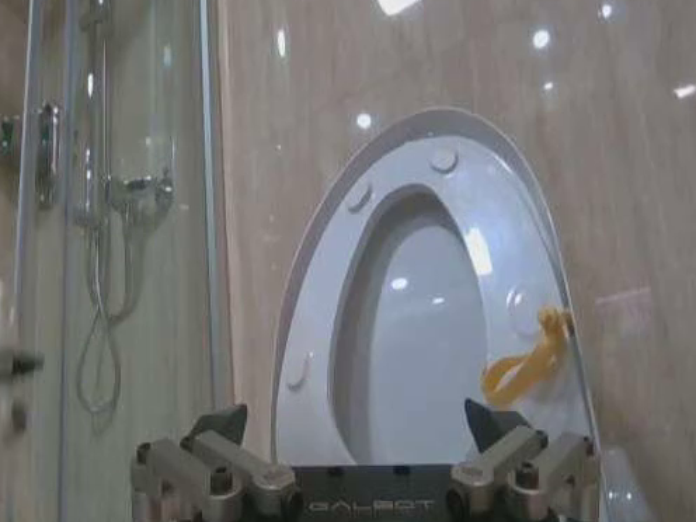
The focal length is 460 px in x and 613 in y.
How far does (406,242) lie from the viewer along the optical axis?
25.13 inches

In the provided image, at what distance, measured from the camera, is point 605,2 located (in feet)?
2.535

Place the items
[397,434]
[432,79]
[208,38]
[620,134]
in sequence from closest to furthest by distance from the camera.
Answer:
[397,434]
[620,134]
[432,79]
[208,38]

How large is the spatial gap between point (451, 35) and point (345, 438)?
66.0 centimetres

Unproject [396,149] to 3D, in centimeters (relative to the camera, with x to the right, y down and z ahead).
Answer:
(7.3, -12.5, 68.4)

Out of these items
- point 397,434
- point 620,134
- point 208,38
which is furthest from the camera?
point 208,38

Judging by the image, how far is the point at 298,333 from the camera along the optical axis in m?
0.619

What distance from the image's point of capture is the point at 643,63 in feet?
2.354

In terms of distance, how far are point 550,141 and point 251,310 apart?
0.692m

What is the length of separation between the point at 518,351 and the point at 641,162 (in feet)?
1.368

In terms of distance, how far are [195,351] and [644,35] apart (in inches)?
39.05

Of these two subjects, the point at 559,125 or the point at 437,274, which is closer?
the point at 437,274

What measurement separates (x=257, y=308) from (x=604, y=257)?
717 mm

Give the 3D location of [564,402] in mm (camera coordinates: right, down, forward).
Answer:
(191, 93, 397)

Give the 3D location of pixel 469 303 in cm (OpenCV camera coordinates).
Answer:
(14.8, 4.0, 55.4)

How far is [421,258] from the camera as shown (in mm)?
617

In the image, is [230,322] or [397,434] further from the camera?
[230,322]

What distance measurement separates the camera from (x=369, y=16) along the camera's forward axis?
1.033 m

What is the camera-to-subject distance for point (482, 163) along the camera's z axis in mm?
570

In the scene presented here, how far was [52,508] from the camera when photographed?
0.705 metres

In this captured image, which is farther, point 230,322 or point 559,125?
point 230,322

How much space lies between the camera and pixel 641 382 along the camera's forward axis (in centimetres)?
67.3

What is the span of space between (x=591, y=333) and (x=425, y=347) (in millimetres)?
322
